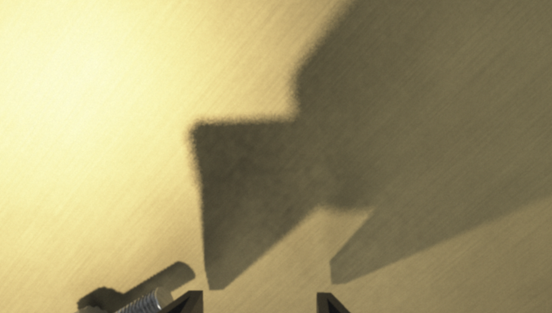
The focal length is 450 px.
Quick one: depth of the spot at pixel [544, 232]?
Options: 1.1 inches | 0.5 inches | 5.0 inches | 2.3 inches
5.0 inches
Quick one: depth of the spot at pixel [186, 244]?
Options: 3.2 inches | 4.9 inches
4.9 inches
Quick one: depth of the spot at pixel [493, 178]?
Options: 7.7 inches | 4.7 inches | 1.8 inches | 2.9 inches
4.7 inches
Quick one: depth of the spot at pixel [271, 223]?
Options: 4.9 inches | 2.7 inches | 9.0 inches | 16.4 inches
4.9 inches
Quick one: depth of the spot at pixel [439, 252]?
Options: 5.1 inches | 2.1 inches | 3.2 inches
5.1 inches
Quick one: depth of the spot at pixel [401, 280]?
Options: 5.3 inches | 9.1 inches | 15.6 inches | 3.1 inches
5.3 inches
